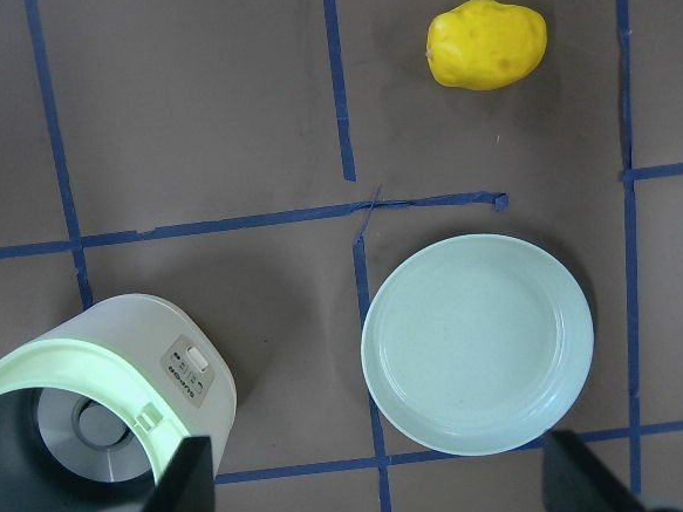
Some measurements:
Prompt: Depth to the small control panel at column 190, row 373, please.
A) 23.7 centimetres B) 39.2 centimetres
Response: B) 39.2 centimetres

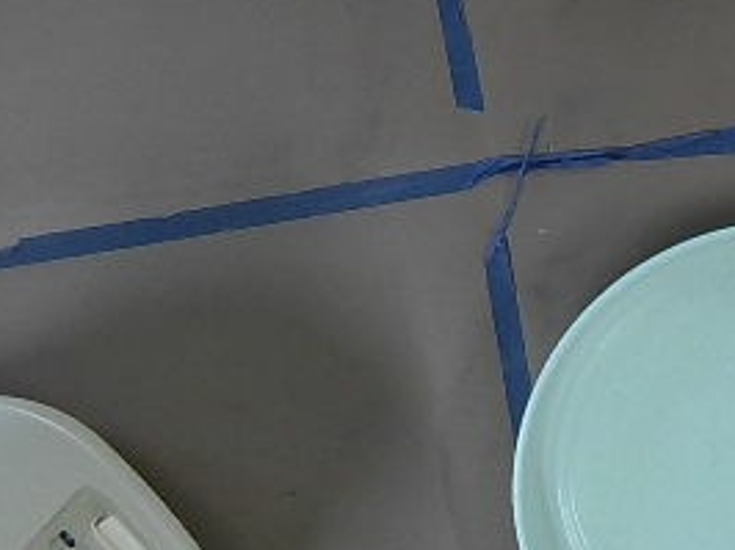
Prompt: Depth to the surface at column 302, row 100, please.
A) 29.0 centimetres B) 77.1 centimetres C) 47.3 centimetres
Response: C) 47.3 centimetres

